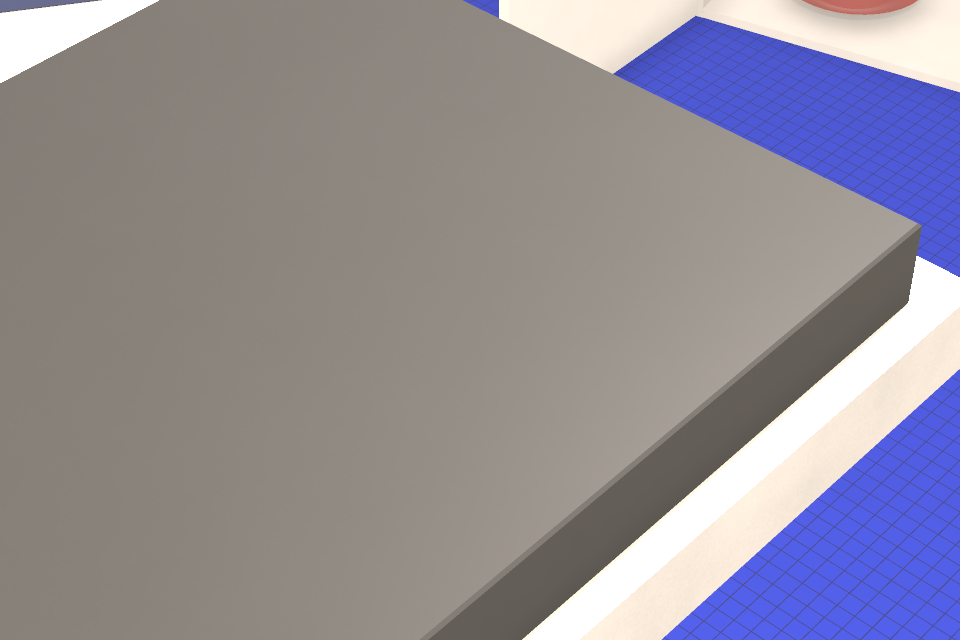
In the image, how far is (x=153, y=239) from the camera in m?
0.46

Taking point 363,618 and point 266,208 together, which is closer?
point 363,618

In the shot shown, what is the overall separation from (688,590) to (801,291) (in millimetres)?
73

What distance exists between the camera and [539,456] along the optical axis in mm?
405

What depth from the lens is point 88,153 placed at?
486 millimetres

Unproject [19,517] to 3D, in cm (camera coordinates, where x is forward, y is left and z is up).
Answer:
(39.3, 9.3, -4.0)

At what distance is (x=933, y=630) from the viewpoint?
1565 mm

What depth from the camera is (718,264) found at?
1.479 feet

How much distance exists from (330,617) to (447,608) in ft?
0.07

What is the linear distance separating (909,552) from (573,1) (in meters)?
0.71

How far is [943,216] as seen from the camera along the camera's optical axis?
196.6cm

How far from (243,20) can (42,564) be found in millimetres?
198

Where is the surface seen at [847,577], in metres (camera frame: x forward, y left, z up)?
(1.608, -0.304, -0.213)

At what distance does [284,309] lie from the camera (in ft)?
1.45

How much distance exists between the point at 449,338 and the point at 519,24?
1570 millimetres

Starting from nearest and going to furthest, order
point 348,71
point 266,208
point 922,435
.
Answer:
point 266,208 → point 348,71 → point 922,435

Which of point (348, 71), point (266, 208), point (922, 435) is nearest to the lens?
point (266, 208)

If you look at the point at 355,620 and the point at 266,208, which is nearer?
the point at 355,620

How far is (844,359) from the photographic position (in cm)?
46.4

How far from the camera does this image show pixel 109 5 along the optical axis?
1.922 ft

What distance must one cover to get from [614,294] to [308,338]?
2.77 inches

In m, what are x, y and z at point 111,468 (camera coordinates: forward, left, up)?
(0.403, 0.076, -0.031)
